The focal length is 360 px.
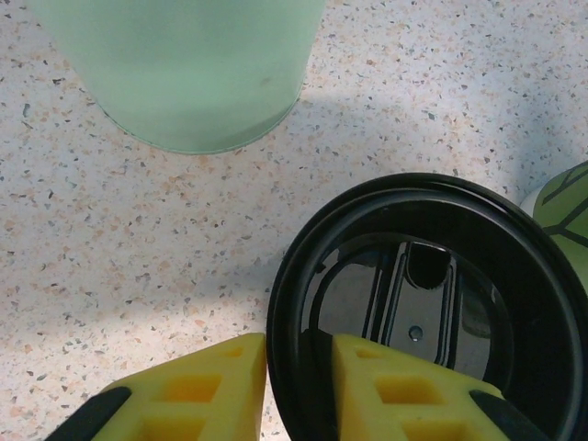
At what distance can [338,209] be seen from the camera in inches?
3.84

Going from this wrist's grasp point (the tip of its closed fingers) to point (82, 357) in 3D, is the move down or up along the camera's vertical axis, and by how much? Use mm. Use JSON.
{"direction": "down", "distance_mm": 20}

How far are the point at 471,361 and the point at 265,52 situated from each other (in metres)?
0.117

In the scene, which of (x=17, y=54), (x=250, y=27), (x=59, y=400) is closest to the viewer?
(x=250, y=27)

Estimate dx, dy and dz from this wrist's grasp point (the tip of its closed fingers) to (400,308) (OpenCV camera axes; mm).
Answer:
(31, -7, 16)

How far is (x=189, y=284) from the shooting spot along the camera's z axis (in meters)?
0.152

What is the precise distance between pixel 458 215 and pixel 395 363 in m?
0.052

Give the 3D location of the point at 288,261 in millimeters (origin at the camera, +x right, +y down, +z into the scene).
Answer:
(-1, 11, 96)

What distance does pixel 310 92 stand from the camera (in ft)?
0.581

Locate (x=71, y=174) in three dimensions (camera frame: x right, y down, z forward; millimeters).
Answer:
(-96, -20, 153)

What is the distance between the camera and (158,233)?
154 mm

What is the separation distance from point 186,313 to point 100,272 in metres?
0.039

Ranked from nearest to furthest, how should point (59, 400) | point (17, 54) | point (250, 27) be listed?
point (250, 27) → point (59, 400) → point (17, 54)

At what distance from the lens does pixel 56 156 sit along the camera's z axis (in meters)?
0.154

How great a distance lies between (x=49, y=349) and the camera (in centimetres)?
13.9

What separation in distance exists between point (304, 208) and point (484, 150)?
0.102m

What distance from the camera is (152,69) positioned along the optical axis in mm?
103

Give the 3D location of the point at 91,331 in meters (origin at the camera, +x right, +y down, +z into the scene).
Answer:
(-0.082, 0.045, 0.143)

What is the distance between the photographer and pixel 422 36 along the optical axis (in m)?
0.194

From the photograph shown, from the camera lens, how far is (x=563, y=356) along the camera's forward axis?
9.9 cm

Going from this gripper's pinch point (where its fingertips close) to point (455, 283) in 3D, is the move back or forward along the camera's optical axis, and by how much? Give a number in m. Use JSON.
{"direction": "forward", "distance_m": 0.019}

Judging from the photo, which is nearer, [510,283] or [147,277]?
[510,283]

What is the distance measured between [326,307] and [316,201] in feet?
0.226

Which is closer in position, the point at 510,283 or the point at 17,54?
the point at 510,283

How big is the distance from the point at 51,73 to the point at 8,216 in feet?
0.219

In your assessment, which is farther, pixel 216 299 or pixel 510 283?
pixel 216 299

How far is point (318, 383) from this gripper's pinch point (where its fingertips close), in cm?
1.1
